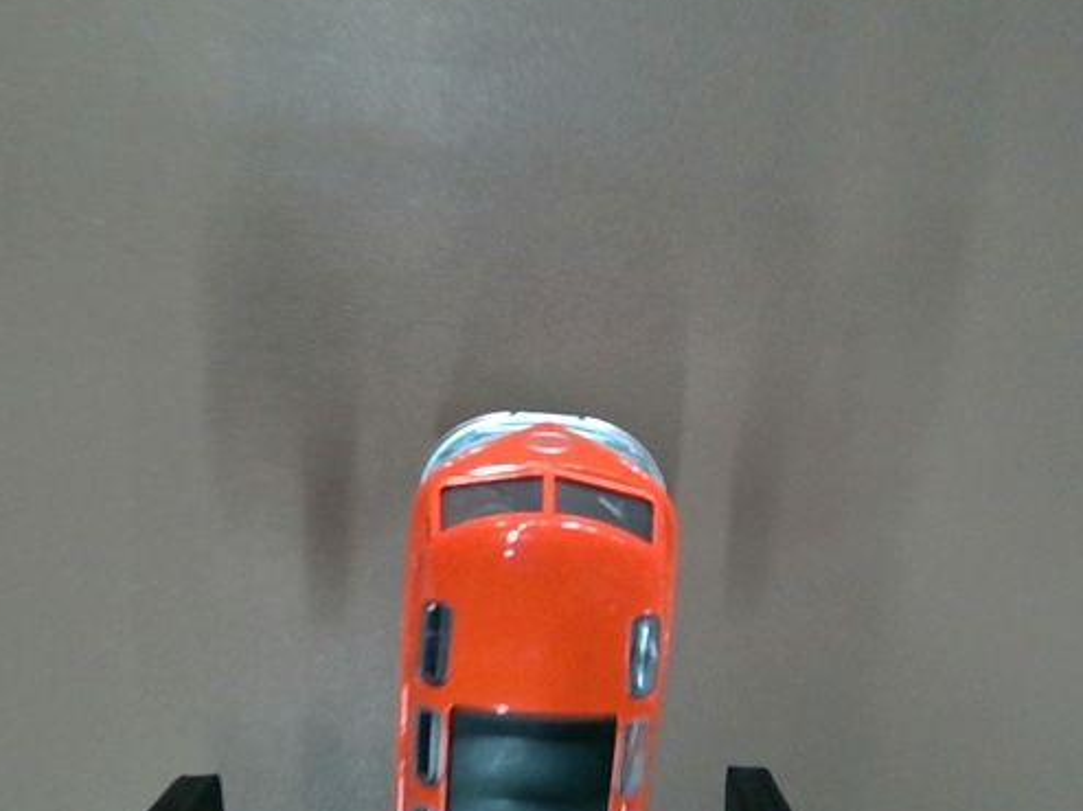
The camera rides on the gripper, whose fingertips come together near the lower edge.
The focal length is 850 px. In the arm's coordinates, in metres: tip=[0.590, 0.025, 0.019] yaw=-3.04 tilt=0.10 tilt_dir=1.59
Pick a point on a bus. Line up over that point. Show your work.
Bus: pixel (531, 700)
Going straight down, the gripper lands at: (479, 788)
Offset right in the picture: about 0.011 m
Offset up in the picture: about 0.030 m
Picture right, in the arm's axes = (cos(yaw), sin(yaw)) = (cos(-3.04), sin(-3.04)) = (-0.995, -0.101)
Picture up, in the arm's axes = (-sin(yaw), cos(yaw)) = (0.101, -0.995)
Move = offset right * picture right + offset up * picture up = 0.011 * (-0.995, -0.101) + 0.030 * (0.101, -0.995) = (-0.008, -0.031) m
New position = tip + move = (0.590, 0.025) + (-0.008, -0.031) = (0.582, -0.006) m
Length of the move = sqrt((-0.008)^2 + (-0.031)^2) = 0.032 m
Lined up before the move (within 0.02 m)? 0.032 >= 0.02, so no
